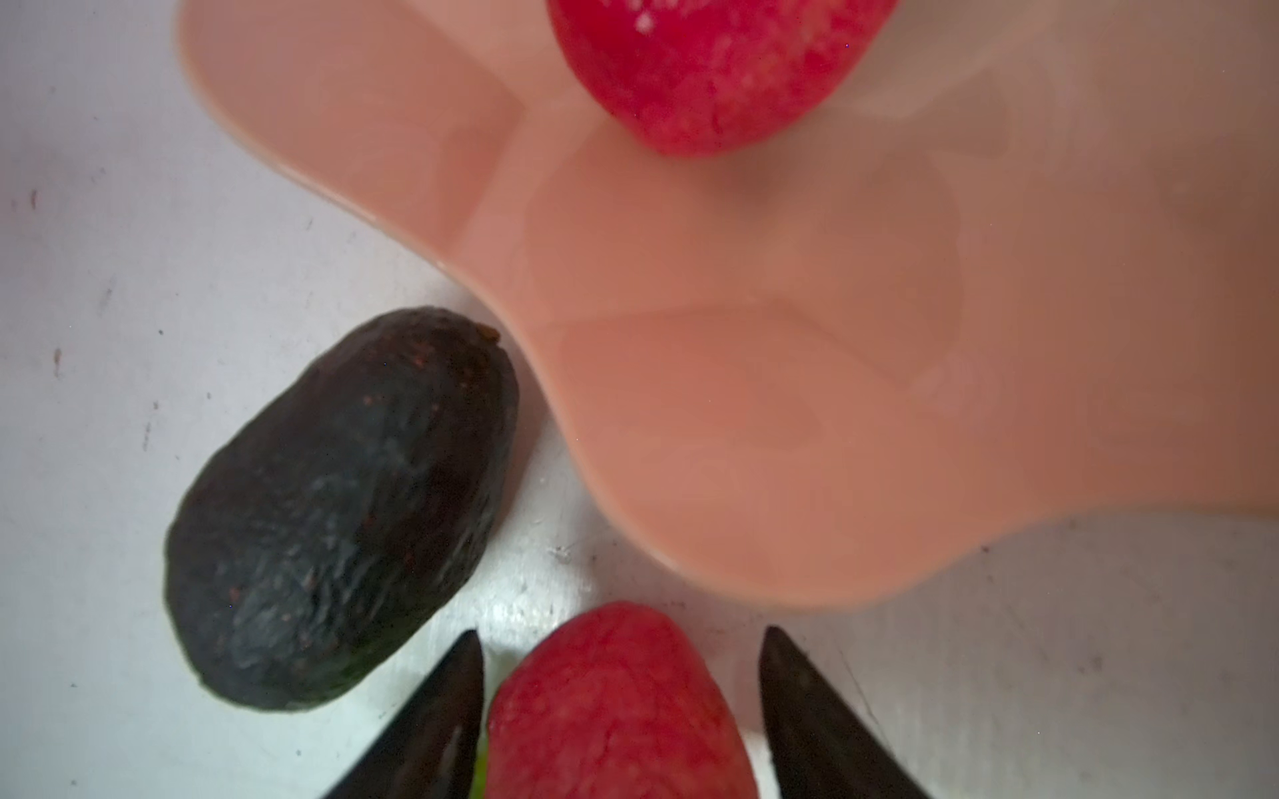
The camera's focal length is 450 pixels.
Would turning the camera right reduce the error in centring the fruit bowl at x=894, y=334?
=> yes
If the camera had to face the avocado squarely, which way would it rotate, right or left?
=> left
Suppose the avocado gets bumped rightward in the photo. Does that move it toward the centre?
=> yes
